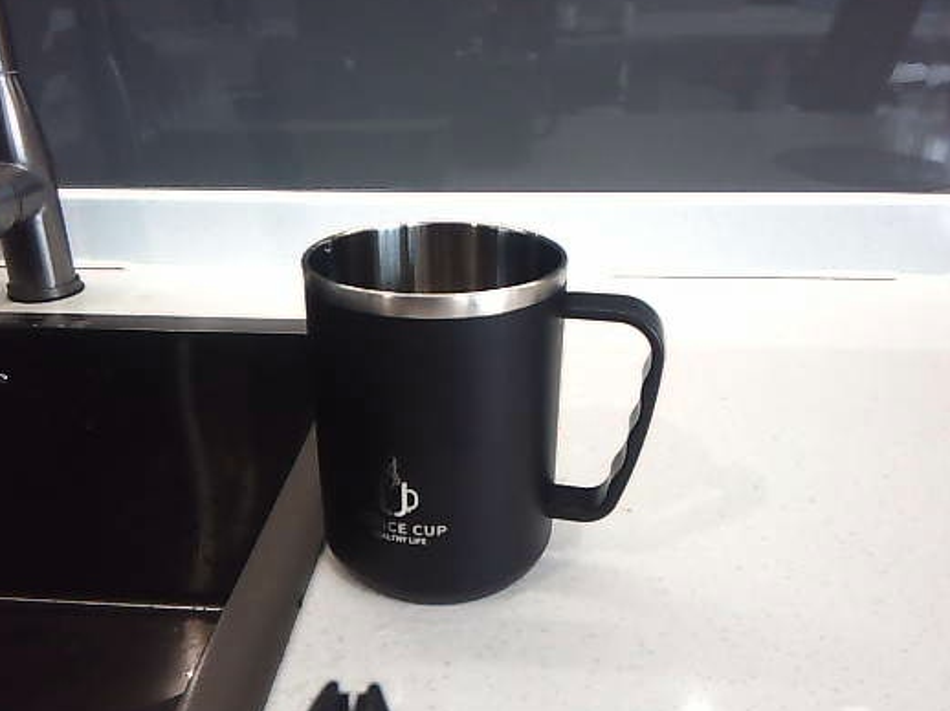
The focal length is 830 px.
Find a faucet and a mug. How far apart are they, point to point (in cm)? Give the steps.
Faucet: at (6, 200), depth ≈ 50.9 cm
Mug: at (433, 319), depth ≈ 22.6 cm
Gap in the image plane ≈ 27.7 cm
Depth gap = 50.9 - 22.6 = 28.3 cm
Distance = sqrt(gap in the image plane^2 + depth gap^2) = sqrt(27.7^2 + 28.3^2) = 39.6 cm
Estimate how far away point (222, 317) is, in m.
0.506
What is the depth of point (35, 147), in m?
0.541
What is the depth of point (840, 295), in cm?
55.8
